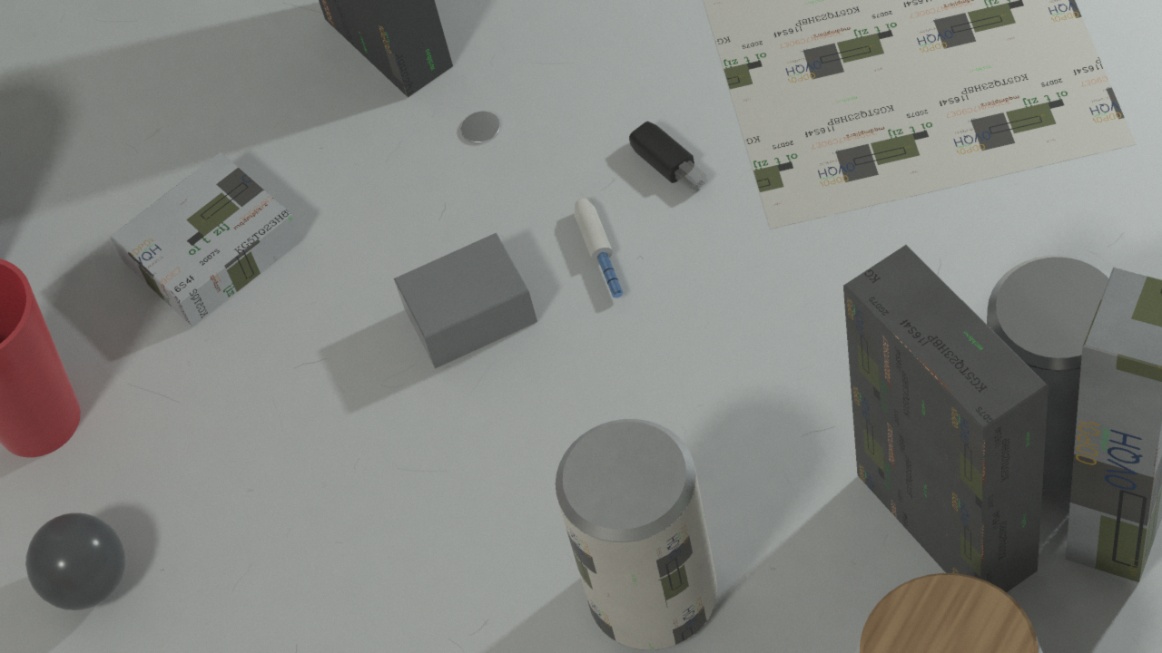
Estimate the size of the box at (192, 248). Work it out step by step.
Real size ≈ 8.5 cm
Edge pixels: (148, 284), (265, 191)
Apparent size = √((265 - 148)² + (284 - 191)²) = 149 px
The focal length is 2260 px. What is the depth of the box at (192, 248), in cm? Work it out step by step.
Depth = focal length × real size / apparent size = 2260 × 8.5 / 149 = 128.9 cm
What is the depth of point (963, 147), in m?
1.284
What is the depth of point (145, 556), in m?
1.207
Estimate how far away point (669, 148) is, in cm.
129.5
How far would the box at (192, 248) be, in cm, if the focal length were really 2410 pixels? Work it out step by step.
Depth = focal length × real size / apparent size = 2410 × 8.5 / 149 = 137.5 cm
